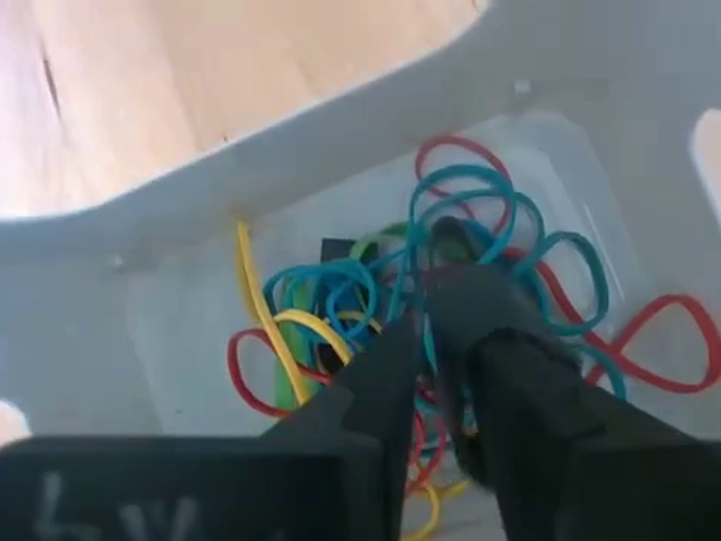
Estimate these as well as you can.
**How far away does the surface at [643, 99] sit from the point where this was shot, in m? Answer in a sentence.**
The depth is 0.111 m.

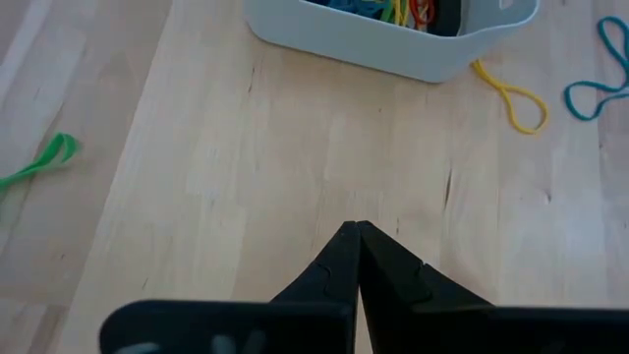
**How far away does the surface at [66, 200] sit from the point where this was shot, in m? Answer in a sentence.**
The depth is 0.203 m.

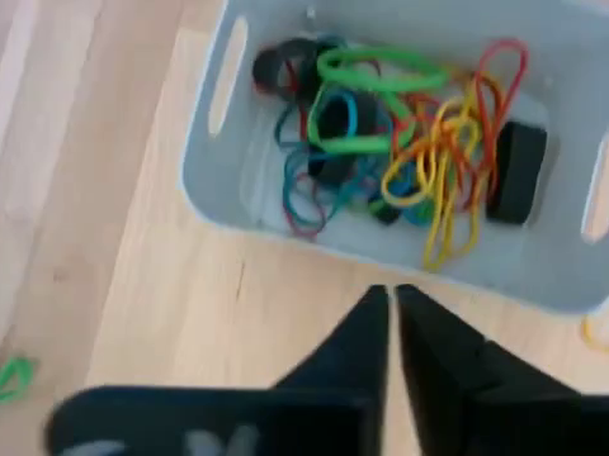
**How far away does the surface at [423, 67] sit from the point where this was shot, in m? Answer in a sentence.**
The depth is 0.242 m.

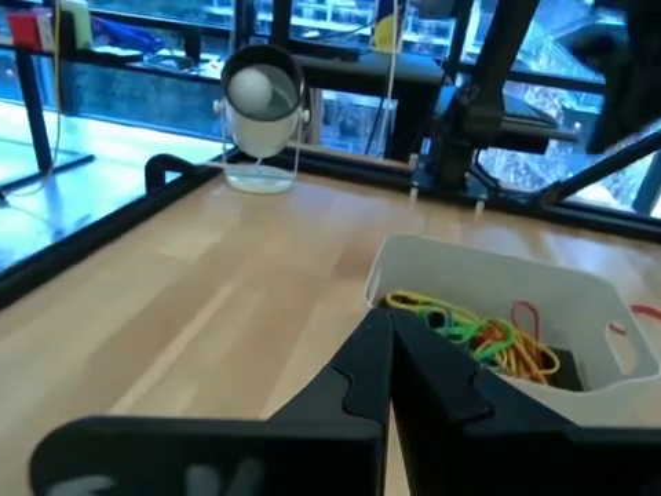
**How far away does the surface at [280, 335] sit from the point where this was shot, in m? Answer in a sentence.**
The depth is 0.382 m.

